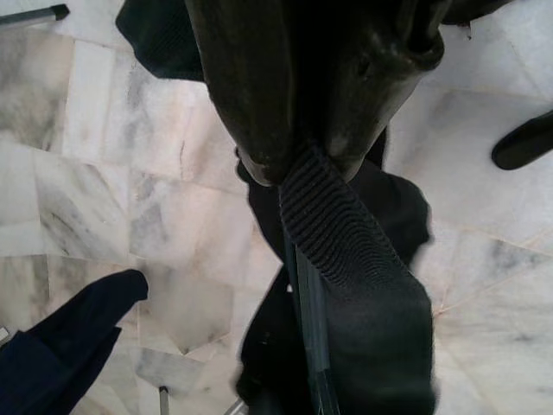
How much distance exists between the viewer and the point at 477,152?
0.685 metres

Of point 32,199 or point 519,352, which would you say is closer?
point 519,352

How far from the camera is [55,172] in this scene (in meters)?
0.997

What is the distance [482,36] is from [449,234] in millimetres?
405

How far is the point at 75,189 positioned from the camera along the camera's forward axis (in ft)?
3.283

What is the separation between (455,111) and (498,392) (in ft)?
2.466

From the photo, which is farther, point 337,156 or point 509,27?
point 509,27

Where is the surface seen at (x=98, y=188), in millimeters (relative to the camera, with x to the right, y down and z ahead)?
(-509, -73, 979)

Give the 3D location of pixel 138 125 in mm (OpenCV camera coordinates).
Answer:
(-352, -227, 877)

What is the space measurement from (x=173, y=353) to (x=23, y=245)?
61.4cm

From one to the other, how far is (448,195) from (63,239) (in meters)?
1.108

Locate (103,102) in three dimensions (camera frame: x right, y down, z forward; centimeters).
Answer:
(-44.6, -28.8, 88.0)

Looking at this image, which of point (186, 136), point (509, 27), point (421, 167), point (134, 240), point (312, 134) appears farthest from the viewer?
point (134, 240)

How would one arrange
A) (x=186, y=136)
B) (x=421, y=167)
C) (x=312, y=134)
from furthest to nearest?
(x=186, y=136)
(x=421, y=167)
(x=312, y=134)

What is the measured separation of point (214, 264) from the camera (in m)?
0.963

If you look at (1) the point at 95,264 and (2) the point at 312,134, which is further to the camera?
(1) the point at 95,264

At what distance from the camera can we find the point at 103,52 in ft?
2.733

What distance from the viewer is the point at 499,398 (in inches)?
35.69

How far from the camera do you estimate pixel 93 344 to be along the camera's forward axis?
803 millimetres

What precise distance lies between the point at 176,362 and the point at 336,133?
1226 millimetres

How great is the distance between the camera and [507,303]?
2.594 feet

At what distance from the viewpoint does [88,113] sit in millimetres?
903

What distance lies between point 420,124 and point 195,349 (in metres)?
0.914
